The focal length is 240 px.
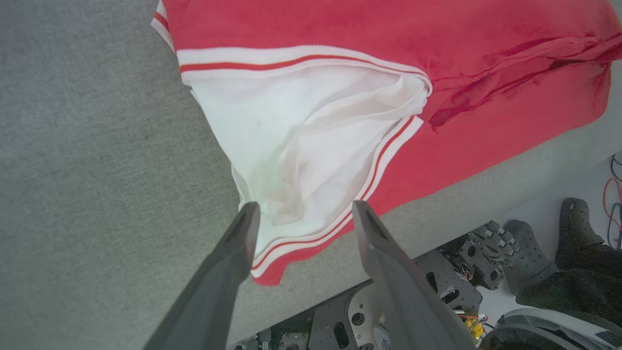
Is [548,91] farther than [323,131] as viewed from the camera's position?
Yes

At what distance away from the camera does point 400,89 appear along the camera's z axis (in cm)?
15.6

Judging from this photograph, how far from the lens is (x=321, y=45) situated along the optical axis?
143 millimetres

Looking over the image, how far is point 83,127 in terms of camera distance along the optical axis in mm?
134

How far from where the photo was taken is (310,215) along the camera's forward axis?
0.502 feet

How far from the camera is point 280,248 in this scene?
15.5 cm

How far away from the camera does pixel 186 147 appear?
0.485 ft

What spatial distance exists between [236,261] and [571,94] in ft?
1.05

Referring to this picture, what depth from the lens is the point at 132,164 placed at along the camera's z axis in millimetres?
142

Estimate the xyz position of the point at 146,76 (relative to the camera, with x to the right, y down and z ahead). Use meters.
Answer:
(-0.098, -0.055, 0.140)

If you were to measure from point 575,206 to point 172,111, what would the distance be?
125.6cm

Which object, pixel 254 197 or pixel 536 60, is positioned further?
pixel 536 60

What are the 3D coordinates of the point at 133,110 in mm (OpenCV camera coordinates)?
(-105, -34, 140)

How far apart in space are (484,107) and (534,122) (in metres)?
0.07

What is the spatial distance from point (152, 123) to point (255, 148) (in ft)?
0.21

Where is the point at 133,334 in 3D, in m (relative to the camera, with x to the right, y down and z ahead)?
(-0.120, 0.114, 0.155)

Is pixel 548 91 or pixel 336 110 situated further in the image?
pixel 548 91

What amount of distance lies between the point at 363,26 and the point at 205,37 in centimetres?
9.7

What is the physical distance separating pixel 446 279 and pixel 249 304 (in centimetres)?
51.1

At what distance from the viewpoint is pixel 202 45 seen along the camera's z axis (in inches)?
4.91

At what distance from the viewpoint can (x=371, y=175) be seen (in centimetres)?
16.0
